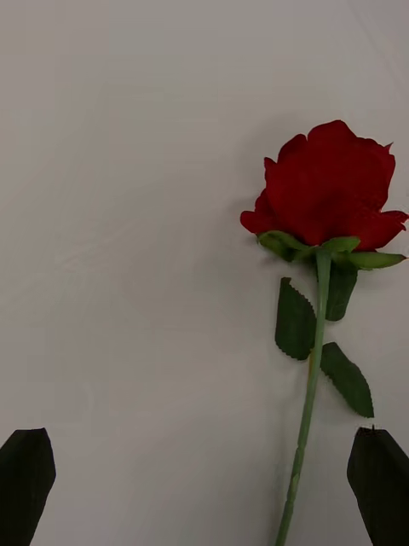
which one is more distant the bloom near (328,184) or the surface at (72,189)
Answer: surface at (72,189)
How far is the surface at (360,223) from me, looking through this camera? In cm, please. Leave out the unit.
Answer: 17.0
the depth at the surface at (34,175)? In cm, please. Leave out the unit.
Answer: 21.0
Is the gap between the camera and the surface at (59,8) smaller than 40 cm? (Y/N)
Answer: Y
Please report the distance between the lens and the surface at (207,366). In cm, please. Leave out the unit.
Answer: 20.9
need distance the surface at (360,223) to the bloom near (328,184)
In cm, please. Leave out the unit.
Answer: 2.6
